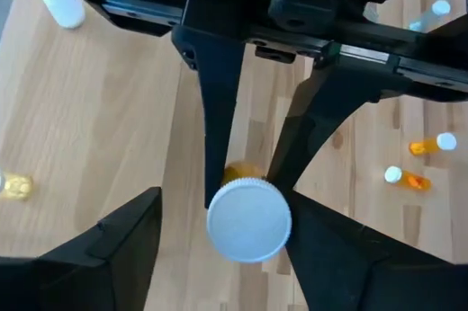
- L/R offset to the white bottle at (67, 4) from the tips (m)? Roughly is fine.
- 0.14 m left.
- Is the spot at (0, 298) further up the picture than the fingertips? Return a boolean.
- False.
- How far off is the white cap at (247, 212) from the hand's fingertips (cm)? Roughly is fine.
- 2 cm.
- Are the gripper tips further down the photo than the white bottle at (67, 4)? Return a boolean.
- True.
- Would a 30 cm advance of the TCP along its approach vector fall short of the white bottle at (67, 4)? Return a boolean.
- False
